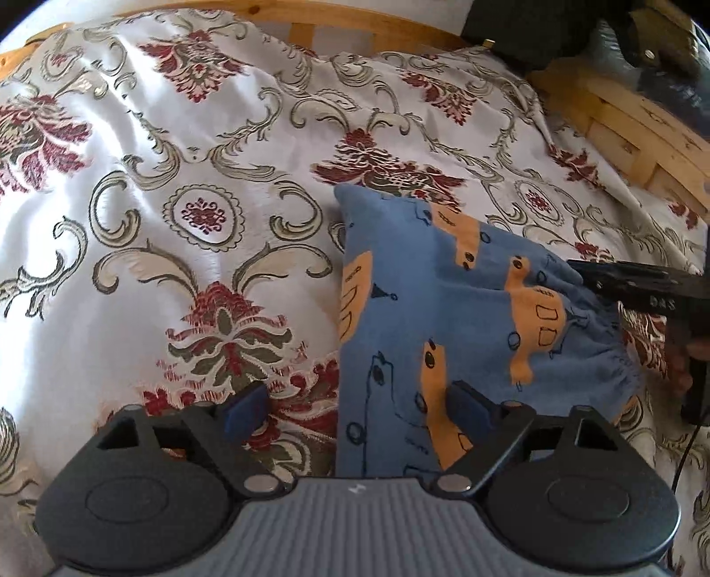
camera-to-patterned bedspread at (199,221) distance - 21.9 cm
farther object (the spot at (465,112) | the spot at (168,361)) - The spot at (465,112)
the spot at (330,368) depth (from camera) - 16.9 cm
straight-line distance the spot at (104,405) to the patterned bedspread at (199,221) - 15.1 cm
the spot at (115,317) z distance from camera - 14.5 cm
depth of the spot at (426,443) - 13.0 cm
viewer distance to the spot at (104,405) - 11.6 cm
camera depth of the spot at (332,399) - 15.7 cm
